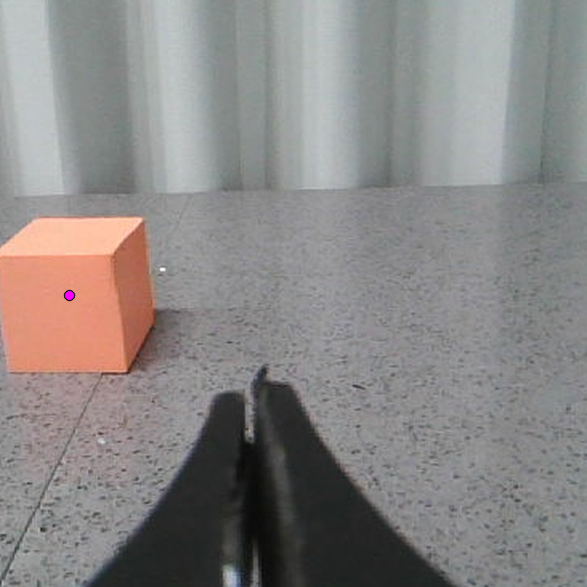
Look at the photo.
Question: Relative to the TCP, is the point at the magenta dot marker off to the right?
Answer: no

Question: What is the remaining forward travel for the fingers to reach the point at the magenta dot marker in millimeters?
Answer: 246

